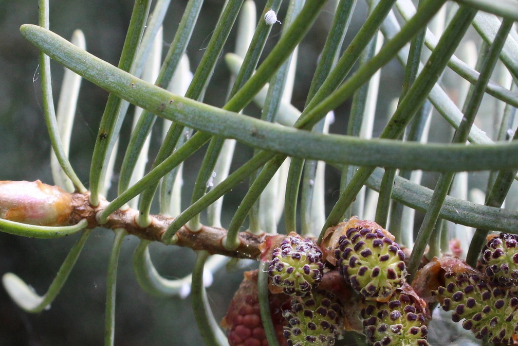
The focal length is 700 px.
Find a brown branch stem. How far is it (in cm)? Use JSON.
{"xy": [161, 225], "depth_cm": 7.7}
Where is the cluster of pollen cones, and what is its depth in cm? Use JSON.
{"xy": [382, 295], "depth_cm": 6.2}
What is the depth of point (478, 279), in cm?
6.4
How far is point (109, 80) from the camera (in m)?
0.055
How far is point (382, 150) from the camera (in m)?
0.047
